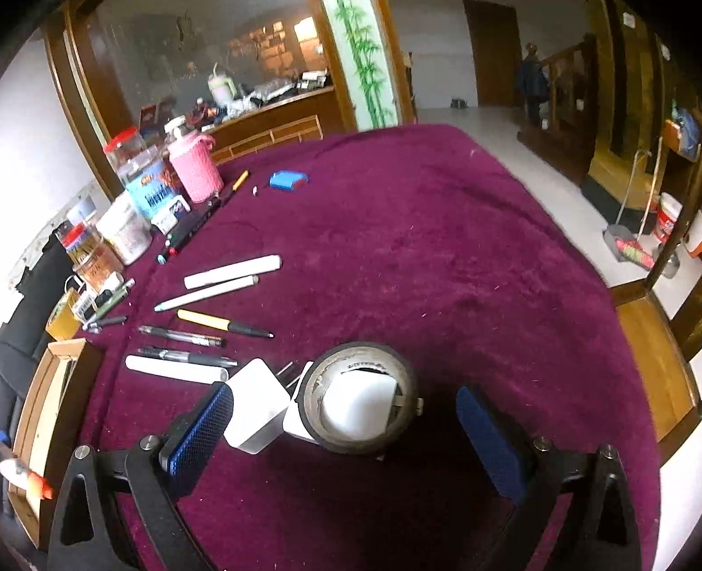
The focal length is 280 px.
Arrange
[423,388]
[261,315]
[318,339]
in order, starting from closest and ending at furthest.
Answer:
[423,388], [318,339], [261,315]

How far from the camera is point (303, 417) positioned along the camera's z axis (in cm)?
12.0

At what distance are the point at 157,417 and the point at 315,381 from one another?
17.1cm

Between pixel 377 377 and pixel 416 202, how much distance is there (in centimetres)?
23.0

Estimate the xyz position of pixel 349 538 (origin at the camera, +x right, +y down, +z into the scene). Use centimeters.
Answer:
(0.0, 13.6, 10.2)

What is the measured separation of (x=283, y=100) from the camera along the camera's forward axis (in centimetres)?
93.6

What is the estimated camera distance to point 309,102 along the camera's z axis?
95.6 centimetres

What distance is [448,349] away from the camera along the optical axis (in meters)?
0.174

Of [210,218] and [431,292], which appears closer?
[431,292]

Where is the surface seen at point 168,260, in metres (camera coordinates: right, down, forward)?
(-0.280, -0.043, 0.355)

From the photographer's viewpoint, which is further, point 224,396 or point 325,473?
point 325,473

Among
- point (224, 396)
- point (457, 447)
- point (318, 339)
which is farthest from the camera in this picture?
point (318, 339)

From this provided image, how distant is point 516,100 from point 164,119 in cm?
492.6

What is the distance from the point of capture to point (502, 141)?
2309 millimetres

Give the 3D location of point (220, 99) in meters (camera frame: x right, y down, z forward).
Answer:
(-0.633, -0.934, 1.019)

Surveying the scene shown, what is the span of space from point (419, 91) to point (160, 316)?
4502mm

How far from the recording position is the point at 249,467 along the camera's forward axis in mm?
140

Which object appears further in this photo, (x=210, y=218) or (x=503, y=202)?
(x=210, y=218)

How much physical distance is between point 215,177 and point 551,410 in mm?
607

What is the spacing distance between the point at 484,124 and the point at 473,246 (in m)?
3.682

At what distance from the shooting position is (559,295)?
0.174m

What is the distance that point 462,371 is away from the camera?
161 mm

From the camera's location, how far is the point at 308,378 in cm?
13.2
